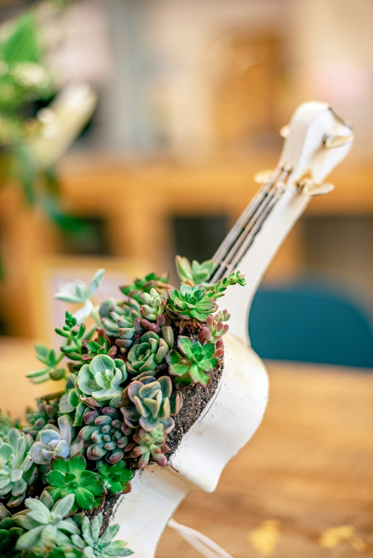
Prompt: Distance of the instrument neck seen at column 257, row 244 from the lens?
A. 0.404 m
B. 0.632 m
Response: B

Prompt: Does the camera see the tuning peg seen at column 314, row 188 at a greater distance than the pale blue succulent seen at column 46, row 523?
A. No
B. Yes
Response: B

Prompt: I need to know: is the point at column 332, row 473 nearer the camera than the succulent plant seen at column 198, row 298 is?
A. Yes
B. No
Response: B

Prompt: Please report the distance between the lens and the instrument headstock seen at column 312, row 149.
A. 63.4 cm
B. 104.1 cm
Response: A

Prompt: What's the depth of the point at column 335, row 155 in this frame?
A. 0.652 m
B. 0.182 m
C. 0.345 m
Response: A

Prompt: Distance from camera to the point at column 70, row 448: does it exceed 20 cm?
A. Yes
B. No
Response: A

